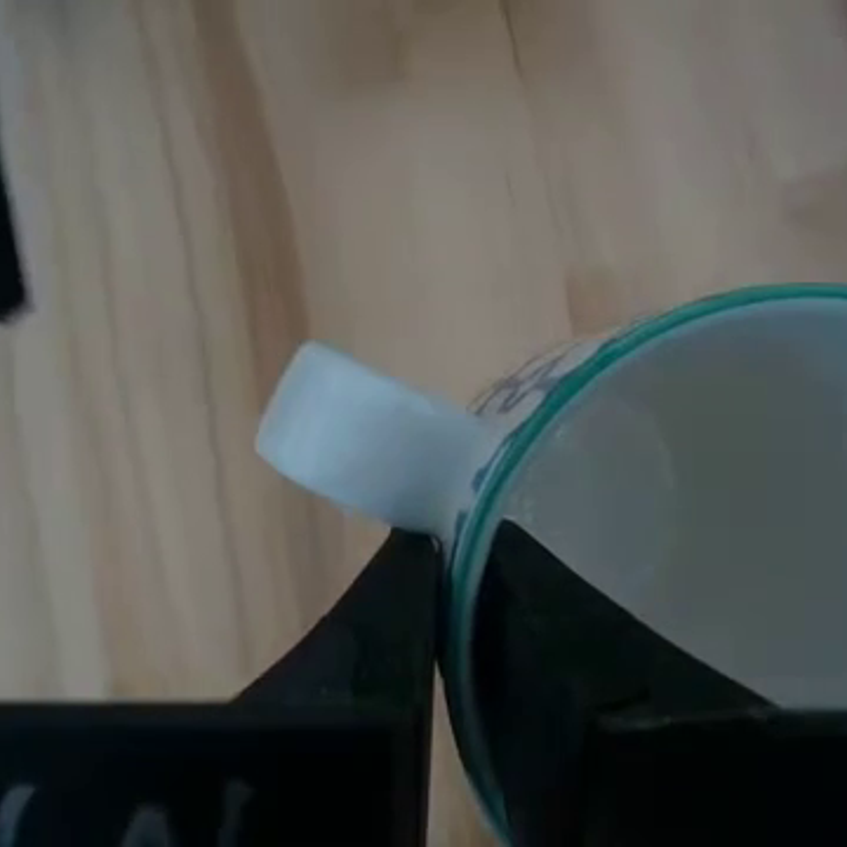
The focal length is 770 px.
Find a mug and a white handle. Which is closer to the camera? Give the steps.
Mug: at (791, 459), depth: about 14.4 cm
White handle: at (377, 445), depth: about 11.1 cm
Comparison: 11.1 < 14.4
Closer to the camera: white handle
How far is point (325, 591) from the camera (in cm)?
32.7
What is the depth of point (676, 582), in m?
0.161
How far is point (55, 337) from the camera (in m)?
0.357
